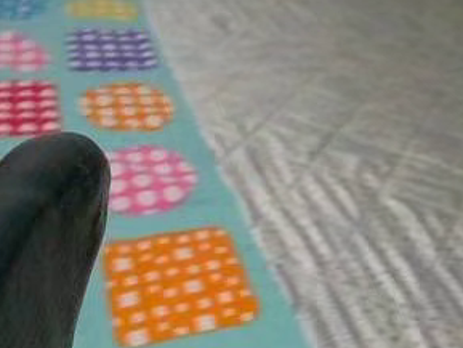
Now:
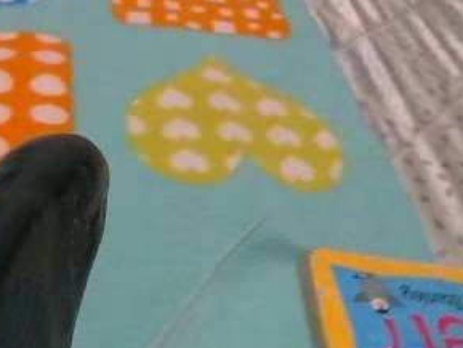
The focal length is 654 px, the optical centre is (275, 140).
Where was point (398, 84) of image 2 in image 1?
[353, 332]
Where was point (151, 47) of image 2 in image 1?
out of view
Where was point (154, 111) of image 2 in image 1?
out of view
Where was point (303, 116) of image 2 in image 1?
out of view
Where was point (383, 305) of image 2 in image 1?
out of view
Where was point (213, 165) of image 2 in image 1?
out of view
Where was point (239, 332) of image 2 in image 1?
out of view
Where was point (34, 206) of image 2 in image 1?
on the gripper
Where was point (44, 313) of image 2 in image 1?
on the gripper
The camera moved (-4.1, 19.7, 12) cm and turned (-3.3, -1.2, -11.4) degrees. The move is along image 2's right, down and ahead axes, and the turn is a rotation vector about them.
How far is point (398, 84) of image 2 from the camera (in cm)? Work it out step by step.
Same point in image 1: (353, 332)
Lens distortion: small
With the camera's turn undone = (353, 332) rotated by (3.3, 1.2, 11.4) degrees = (330, 305)
Disparity in y = 305 - 84 = 221 px
Pixels from centre = 305 - 140 = 165 px
Depth = (focal length * move down - pixels from centre * move ahead) / disparity = (654 * 19.7 - 165 * 12) / 221 = (12883.8 - 1980) / 221 = 10903.8 / 221 = 49.3 cm
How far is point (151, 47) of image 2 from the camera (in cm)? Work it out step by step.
Same point in image 1: out of view, so can't triangulate
Depth by eye ~ 42.7 cm
